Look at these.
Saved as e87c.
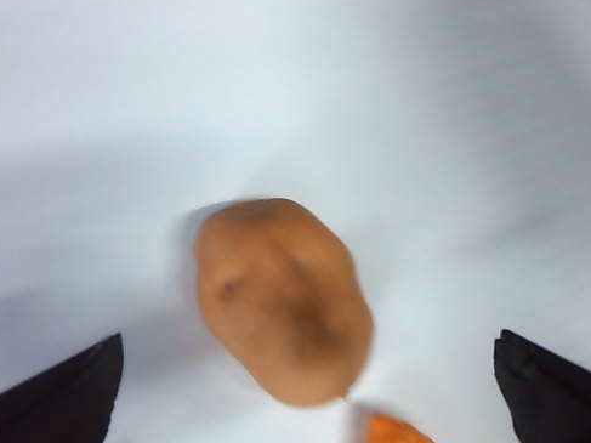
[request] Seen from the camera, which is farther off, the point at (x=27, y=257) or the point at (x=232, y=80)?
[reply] The point at (x=232, y=80)
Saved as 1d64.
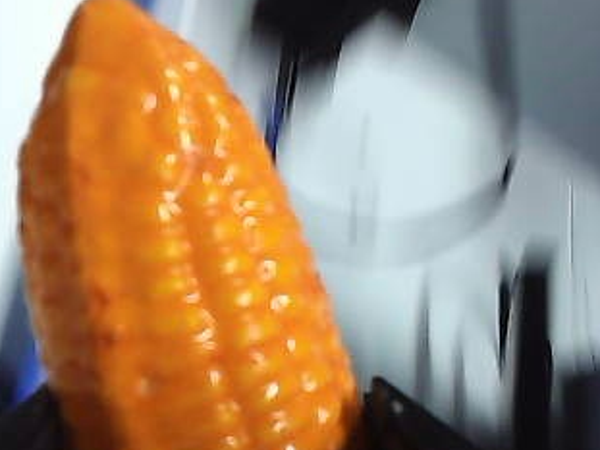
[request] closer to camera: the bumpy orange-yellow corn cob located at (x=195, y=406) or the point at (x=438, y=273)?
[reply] The bumpy orange-yellow corn cob located at (x=195, y=406)
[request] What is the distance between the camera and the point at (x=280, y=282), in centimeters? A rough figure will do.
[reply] 11 cm
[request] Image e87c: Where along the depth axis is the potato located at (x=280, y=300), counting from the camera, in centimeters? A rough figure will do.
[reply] 21 cm
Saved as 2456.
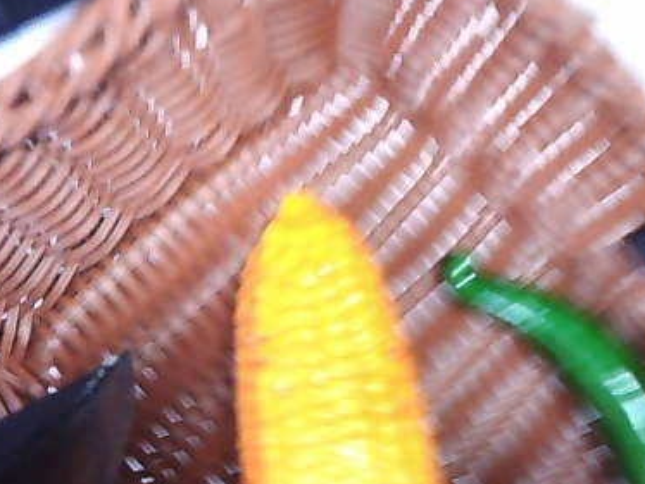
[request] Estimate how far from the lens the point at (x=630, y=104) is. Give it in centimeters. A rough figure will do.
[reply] 21 cm
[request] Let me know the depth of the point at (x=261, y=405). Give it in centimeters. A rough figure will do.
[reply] 20 cm
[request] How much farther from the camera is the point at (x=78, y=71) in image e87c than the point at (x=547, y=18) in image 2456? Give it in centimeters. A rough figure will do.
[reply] 7 cm
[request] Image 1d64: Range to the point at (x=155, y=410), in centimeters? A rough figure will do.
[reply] 11 cm
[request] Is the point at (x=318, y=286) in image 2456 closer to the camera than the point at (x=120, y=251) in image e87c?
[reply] Yep
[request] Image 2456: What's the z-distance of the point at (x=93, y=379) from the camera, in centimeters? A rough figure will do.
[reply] 10 cm
